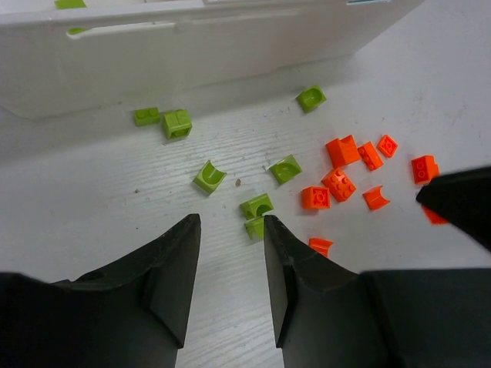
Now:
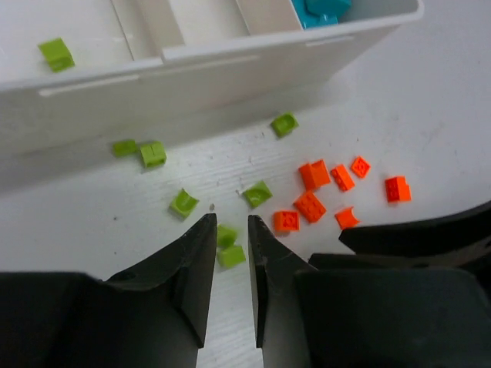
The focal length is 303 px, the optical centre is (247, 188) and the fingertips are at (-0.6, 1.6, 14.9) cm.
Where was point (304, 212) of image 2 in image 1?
[334, 189]
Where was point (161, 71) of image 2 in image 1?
[199, 18]
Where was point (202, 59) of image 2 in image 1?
[244, 6]
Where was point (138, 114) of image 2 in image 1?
[164, 77]
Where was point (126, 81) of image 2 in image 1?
[160, 28]
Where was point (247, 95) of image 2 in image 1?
[274, 65]
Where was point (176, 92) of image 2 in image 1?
[207, 52]
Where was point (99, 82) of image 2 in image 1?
[133, 25]
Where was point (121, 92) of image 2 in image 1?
[153, 42]
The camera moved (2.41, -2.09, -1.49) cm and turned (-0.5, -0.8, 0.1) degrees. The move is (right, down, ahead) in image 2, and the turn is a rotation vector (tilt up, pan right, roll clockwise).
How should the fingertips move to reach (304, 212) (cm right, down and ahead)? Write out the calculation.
Match in image 1: (334, 189)
Lens distortion: small
Corrected for the turn = (334, 189) rotated by (0.5, 0.8, -0.1) degrees = (339, 186)
Parallax in x = 339 - 304 = 35 px
Pixels from centre = 339 - 247 = 92 px
Depth = (focal length · move right - pixels from centre · move ahead) / parallax = (303 · 2.41 - 92 · (-1.49)) / 35 = (730.23 - (-137.08)) / 35 = 867.31 / 35 = 24.8 cm
Right of the camera = (x - centre x) · depth / focal length = (304 - 247) · 24.8 / 303 = 4.7 cm
Down from the camera = (y - centre y) · depth / focal length = (212 - 188) · 24.8 / 303 = 2.0 cm
Offset = (right, down, depth) - fingertips = (4.7, 2.0, 24.8) - (-0.6, 1.6, 14.9) = (5.3, 0.4, 9.9) cm
Is that point where the fingertips would close? no
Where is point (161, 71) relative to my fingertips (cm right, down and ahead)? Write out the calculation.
Match in image 1: (199, 18)
Lens distortion: small
Corrected for the turn = (199, 18) rotated by (0.5, 0.8, -0.1) degrees = (203, 15)
Parallax in y = 15 - 71 = -56 px
Pixels from centre = 15 - 188 = -173 px
Depth = (focal length · move down - pixels from centre · move ahead) / parallax = (303 · (-2.09) - (-173) · (-1.49)) / (-56) = (-633.27 - 257.77) / (-56) = -891.04 / (-56) = 15.9 cm
Right of the camera = (x - centre x) · depth / focal length = (161 - 247) · 15.9 / 303 = -4.5 cm
Down from the camera = (y - centre y) · depth / focal length = (71 - 188) · 15.9 / 303 = -6.1 cm
Offset = (right, down, depth) - fingertips = (-4.5, -6.1, 15.9) - (-0.6, 1.6, 14.9) = (-3.9, -7.7, 1.0) cm
Is that point where the fingertips would close? no
